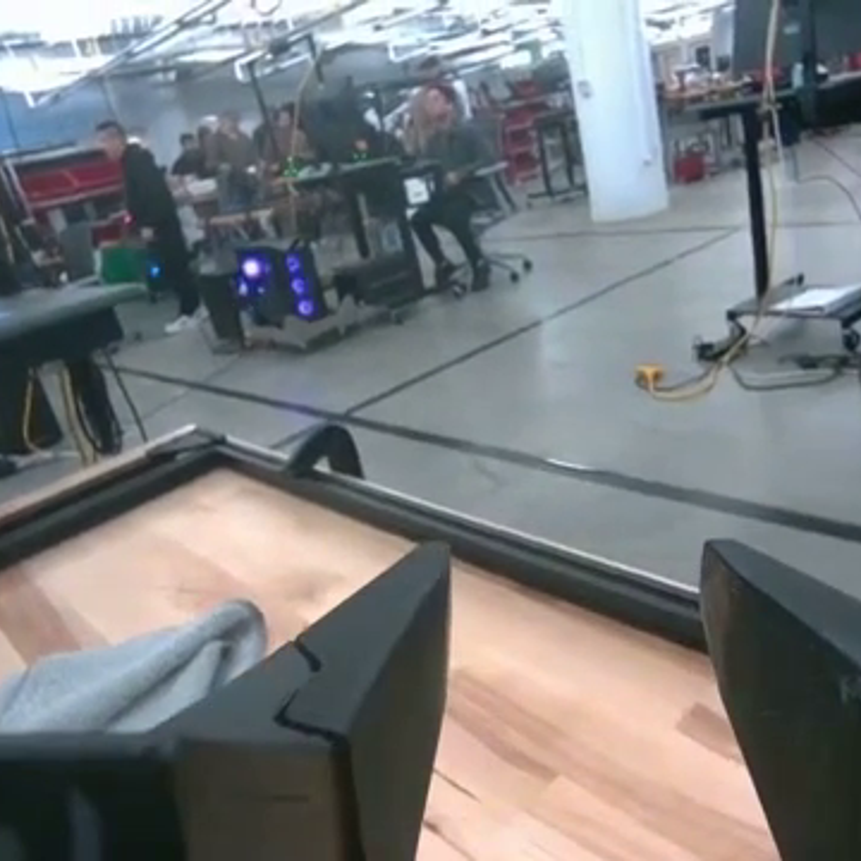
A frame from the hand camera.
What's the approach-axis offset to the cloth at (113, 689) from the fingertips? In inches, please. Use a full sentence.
The forward distance from the fingertips along the approach axis to the cloth at (113, 689) is 9.4 inches.
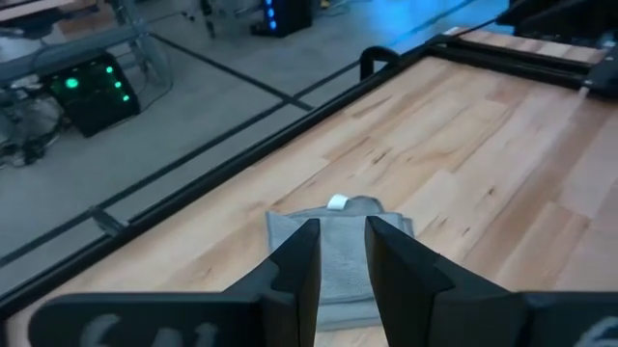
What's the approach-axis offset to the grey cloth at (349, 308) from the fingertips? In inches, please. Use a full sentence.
The forward distance from the fingertips along the approach axis to the grey cloth at (349, 308) is 5.7 inches.
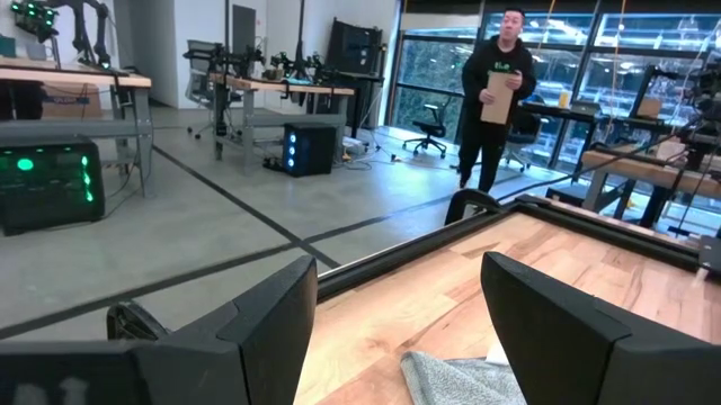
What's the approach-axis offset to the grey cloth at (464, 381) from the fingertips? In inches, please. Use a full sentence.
The forward distance from the fingertips along the approach axis to the grey cloth at (464, 381) is 4.9 inches.
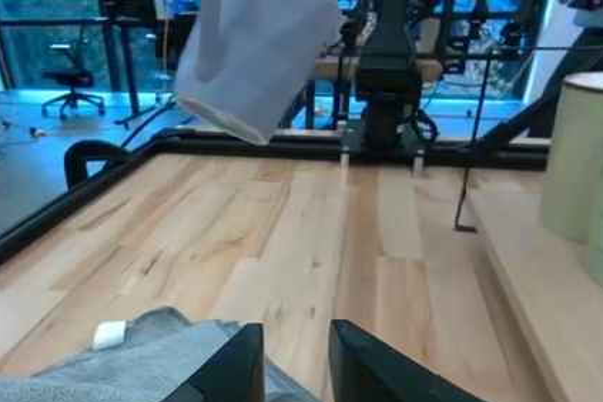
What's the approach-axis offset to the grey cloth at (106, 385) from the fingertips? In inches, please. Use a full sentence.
The forward distance from the fingertips along the approach axis to the grey cloth at (106, 385) is 5.5 inches.
